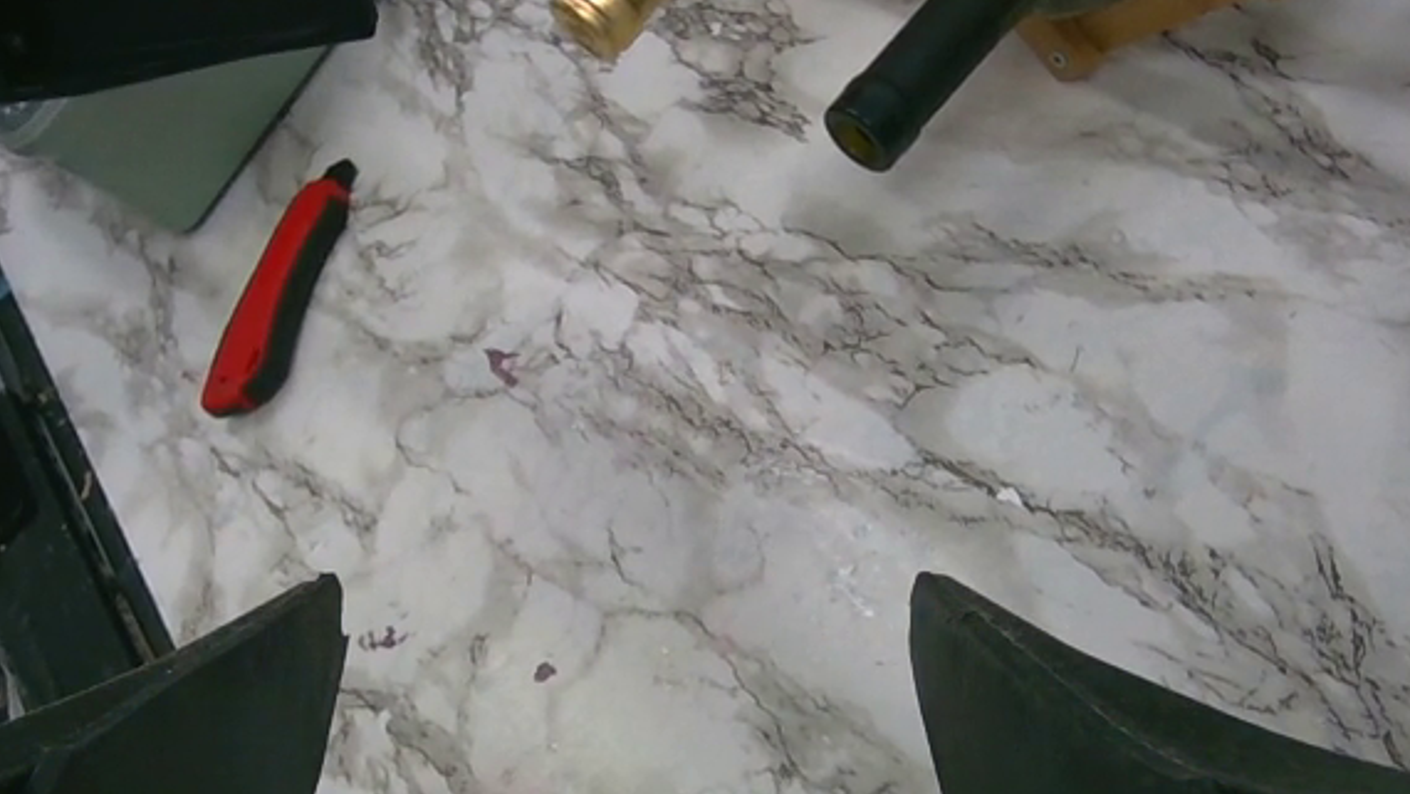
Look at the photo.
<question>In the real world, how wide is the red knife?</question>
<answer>0.031 metres</answer>
